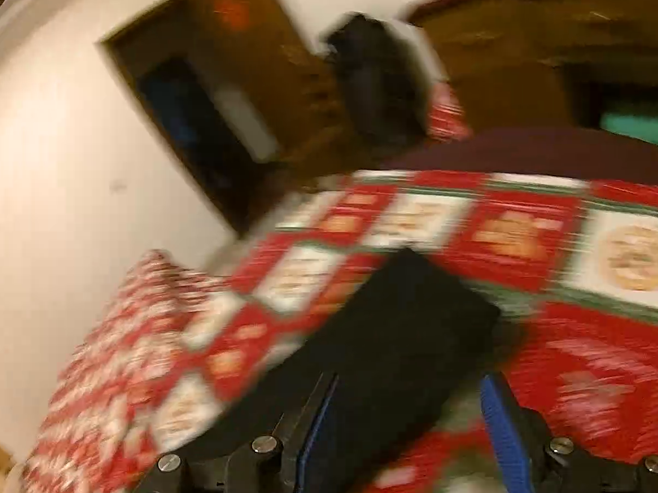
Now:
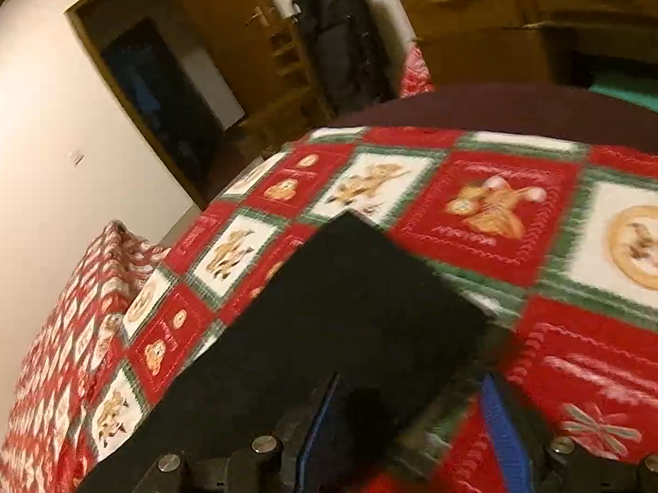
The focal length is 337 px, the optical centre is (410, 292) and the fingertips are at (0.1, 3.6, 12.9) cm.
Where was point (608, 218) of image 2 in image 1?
[601, 239]
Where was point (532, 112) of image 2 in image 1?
[543, 155]
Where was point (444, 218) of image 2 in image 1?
[474, 245]
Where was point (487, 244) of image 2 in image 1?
[507, 263]
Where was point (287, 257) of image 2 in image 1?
[348, 279]
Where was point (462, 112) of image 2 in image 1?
[486, 157]
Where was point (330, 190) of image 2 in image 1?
[377, 224]
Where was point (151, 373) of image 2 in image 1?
[221, 377]
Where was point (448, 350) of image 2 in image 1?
[470, 343]
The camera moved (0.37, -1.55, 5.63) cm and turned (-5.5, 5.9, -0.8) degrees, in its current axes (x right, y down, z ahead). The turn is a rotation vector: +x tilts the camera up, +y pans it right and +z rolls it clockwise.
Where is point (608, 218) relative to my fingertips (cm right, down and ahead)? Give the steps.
Same point in image 1: (601, 239)
Lens distortion: large, but it has little effect on this depth
Corrected for the turn = (601, 239) rotated by (5.5, -5.9, 0.8) degrees = (561, 211)
Parallax in x = 561 - 608 = -47 px
Pixels from centre = 561 - 410 = 151 px
Depth = (focal length * move right - pixels from centre * move ahead) / parallax = (337 * 0.37 - 151 * 5.63) / (-47) = (124.69 - 850.13) / (-47) = -725.44 / (-47) = 15.4 cm
Right of the camera: about 10.6 cm
Down from the camera: about -3.9 cm
Offset = (right, down, depth) - fingertips = (10.6, -3.9, 15.4) - (0.1, 3.6, 12.9) = (10.5, -7.5, 2.5) cm
Is that point where the fingertips would close? no
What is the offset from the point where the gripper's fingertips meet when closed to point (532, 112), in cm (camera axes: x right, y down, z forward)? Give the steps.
Same point in image 1: (543, 155)
Lens distortion: too large to triangulate
Depth by eye: about 25.0 cm
Right of the camera: about 10.7 cm
Down from the camera: about -15.9 cm
Offset = (right, down, depth) - fingertips = (10.7, -15.9, 25.0) - (0.1, 3.6, 12.9) = (10.6, -19.5, 12.1) cm
Is that point where the fingertips would close? no
